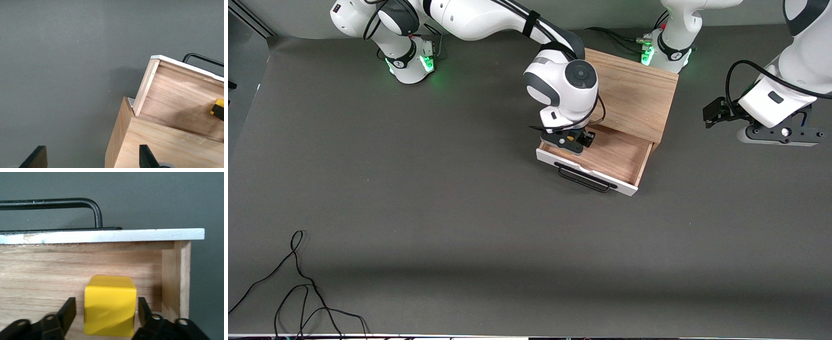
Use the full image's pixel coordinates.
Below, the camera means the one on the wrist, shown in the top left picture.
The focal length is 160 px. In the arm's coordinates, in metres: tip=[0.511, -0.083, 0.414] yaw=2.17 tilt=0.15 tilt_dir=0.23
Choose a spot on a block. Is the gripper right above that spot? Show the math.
Block: at (221, 109)
Where the gripper would land: (106, 86)
Offset right in the image ≈ 0.305 m
Offset up in the image ≈ -0.035 m
Image right, in the arm's axes = (cos(yaw), sin(yaw)) = (cos(2.17), sin(2.17)) = (-0.564, 0.826)
Image up, in the arm's axes = (-sin(yaw), cos(yaw)) = (-0.826, -0.564)
Move = offset right × image right + offset up × image up = 0.305 × (-0.564, 0.826) + (-0.035) × (-0.826, -0.564) = (-0.143, 0.272) m
Target = tip + move = (0.511, -0.083) + (-0.143, 0.272) = (0.368, 0.189) m
Length of the move = √((-0.143)² + 0.272²) = 0.307 m
Lined up (within 0.02 m)? 0.307 ≥ 0.02, so no
